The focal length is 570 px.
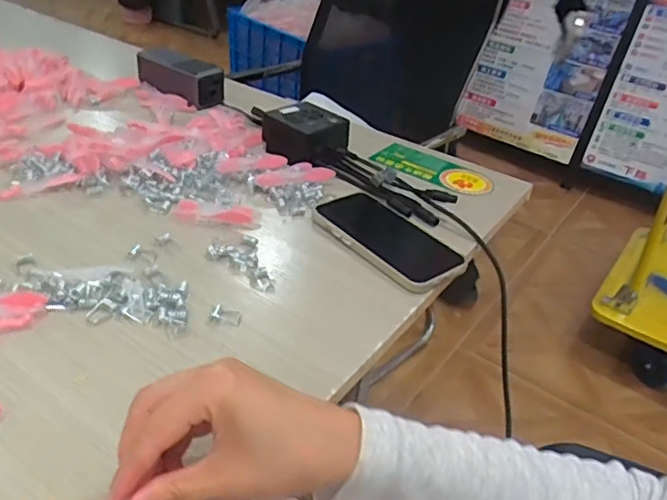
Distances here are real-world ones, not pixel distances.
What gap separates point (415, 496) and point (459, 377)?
1.109 metres

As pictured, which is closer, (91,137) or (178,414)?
(178,414)

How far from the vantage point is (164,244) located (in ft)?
1.628

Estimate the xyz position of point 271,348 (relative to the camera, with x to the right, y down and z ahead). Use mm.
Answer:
(-45, 71, 413)

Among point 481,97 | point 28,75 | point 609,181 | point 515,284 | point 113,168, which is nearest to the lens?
point 113,168

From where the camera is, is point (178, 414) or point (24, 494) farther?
point (24, 494)

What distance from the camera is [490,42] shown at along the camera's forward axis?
235.0cm

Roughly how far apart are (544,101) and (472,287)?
1132 millimetres

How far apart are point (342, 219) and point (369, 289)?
8.3cm

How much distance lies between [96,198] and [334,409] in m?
0.371

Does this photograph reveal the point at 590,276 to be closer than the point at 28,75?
No

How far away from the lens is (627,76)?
211.5 centimetres

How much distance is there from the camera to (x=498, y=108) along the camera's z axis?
2.371 m

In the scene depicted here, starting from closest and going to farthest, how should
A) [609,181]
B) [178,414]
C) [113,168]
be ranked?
[178,414], [113,168], [609,181]

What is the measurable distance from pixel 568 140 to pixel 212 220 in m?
2.058

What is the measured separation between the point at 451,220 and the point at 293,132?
0.653ft

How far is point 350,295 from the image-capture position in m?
0.469

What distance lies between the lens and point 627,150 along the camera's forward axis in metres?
2.156

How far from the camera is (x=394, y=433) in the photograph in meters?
0.291

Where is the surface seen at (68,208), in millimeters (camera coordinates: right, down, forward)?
(-248, -39, 536)

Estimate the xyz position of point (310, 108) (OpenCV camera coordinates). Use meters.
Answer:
(-0.027, -0.168, 0.675)

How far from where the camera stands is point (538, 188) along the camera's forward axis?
213.6 centimetres

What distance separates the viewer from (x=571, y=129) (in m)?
2.352
